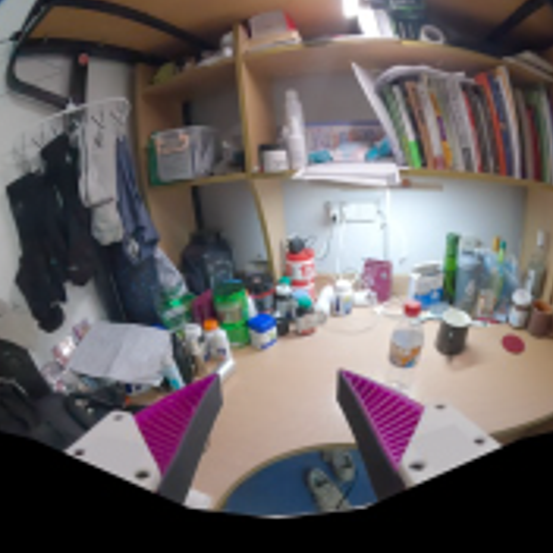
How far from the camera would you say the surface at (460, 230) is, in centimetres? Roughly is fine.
92cm
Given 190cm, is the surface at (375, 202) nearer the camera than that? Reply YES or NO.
YES
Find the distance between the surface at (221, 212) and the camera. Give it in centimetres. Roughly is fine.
119cm
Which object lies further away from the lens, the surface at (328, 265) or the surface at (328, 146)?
the surface at (328, 265)
